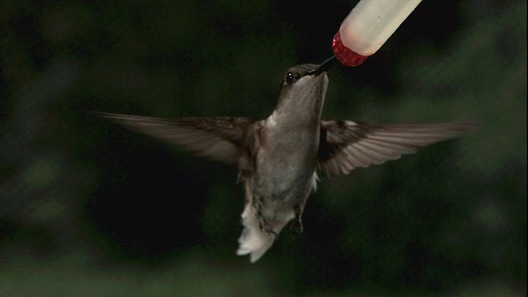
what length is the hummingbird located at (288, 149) 115 millimetres
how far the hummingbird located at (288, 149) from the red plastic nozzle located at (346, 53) 67 millimetres
